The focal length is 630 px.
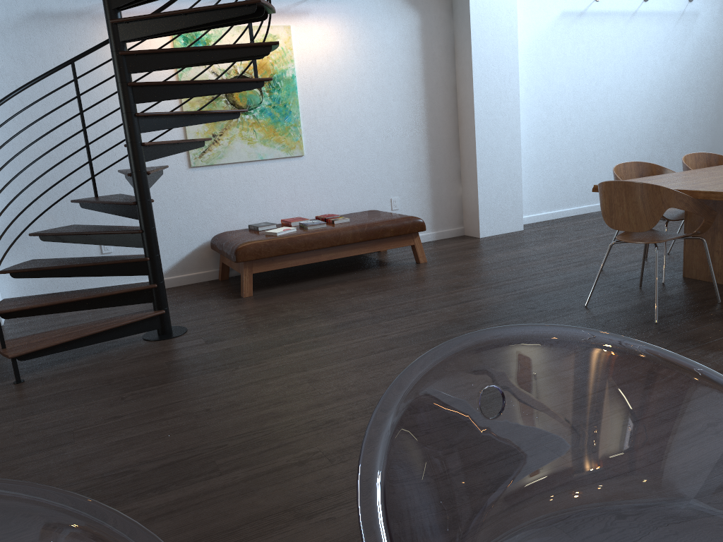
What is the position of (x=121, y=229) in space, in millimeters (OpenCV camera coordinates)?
(-1627, -279, 4237)

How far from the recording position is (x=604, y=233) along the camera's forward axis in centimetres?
646

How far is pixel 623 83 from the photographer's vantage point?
306 inches

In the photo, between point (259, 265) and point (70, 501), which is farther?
point (259, 265)

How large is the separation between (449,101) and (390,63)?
805 millimetres

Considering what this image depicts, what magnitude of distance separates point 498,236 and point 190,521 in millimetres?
5282

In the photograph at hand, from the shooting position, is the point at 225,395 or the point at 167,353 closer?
the point at 225,395

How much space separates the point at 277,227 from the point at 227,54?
78.1 inches

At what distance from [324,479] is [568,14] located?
21.8ft

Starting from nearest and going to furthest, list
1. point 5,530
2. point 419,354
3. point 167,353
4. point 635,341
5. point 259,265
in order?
point 5,530, point 635,341, point 419,354, point 167,353, point 259,265

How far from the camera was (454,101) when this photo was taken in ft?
22.2

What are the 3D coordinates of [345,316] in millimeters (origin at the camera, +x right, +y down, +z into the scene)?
(-111, 318, 4378)

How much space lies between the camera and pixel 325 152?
20.4 feet

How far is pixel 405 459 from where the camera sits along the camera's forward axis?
62 cm

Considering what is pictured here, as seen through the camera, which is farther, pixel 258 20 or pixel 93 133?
pixel 93 133

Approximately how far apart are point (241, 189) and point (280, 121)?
74 centimetres

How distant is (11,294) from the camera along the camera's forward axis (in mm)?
5201

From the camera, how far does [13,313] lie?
391 cm

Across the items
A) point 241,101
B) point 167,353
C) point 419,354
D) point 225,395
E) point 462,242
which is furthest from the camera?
point 462,242

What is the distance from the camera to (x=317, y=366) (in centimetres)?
348

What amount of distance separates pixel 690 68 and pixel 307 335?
7.01 metres

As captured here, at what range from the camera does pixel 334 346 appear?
379 cm

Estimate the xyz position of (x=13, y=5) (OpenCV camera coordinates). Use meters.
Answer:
(-2.71, -2.07, 4.88)
